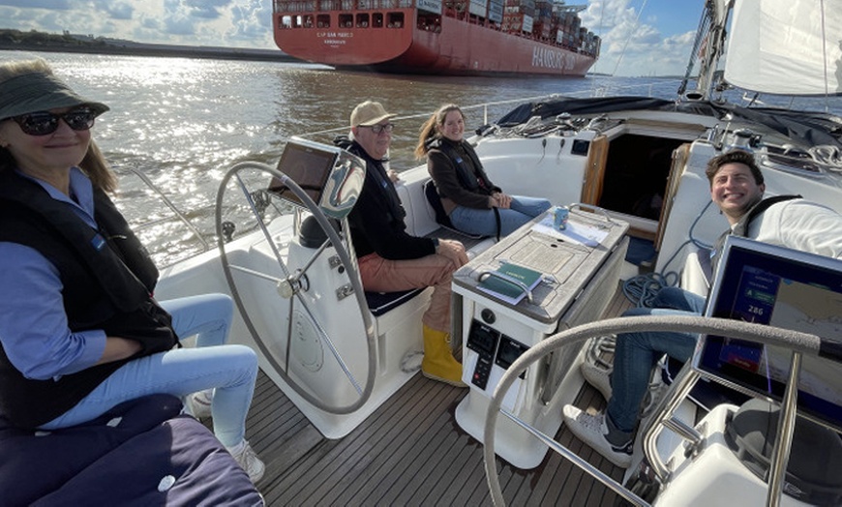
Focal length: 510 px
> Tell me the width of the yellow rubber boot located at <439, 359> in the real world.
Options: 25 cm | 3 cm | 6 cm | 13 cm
13 cm
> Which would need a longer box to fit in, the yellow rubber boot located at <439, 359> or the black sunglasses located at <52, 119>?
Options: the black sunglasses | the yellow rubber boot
the yellow rubber boot
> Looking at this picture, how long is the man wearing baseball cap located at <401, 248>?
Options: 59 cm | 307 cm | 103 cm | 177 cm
103 cm
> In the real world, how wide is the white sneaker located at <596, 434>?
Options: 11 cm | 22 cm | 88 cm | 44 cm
11 cm
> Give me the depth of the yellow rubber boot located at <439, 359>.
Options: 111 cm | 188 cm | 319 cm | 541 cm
188 cm
